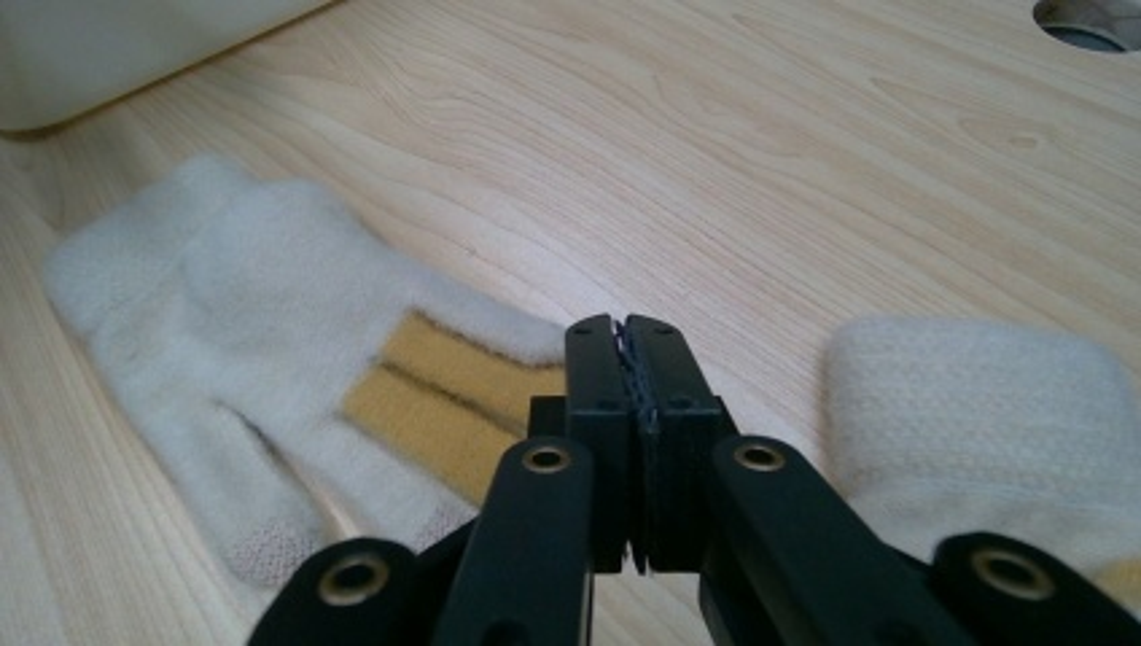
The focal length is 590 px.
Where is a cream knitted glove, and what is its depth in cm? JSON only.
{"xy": [278, 340], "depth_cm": 17.2}
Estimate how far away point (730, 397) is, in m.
0.173
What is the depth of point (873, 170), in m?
0.221
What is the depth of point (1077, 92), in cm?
23.6
